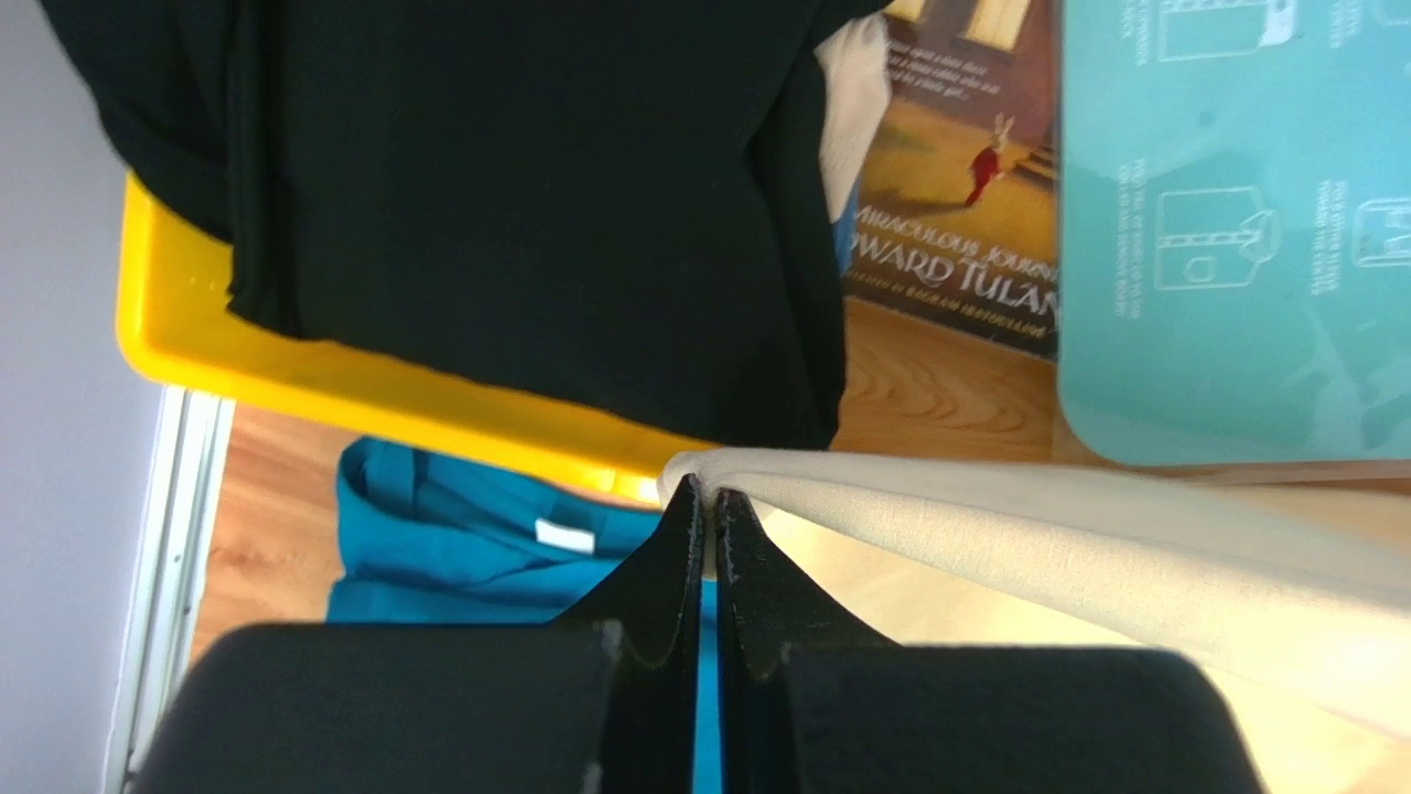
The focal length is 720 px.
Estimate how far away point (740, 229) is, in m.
0.188
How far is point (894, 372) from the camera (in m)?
0.304
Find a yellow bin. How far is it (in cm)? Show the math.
Location: (335, 384)
Edge pixels: (120, 268), (601, 491)
Size in the image = √((601 - 120)² + (491 - 268)²) = 530 px
True size ≈ 19.8 cm
Depth = focal length × true size / size in the image = 720 × 19.8 / 530 = 26.9 cm
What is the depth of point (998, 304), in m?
0.280
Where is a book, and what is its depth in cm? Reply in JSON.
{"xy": [957, 196], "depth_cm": 27.5}
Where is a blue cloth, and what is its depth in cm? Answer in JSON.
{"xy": [448, 564], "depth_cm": 32.1}
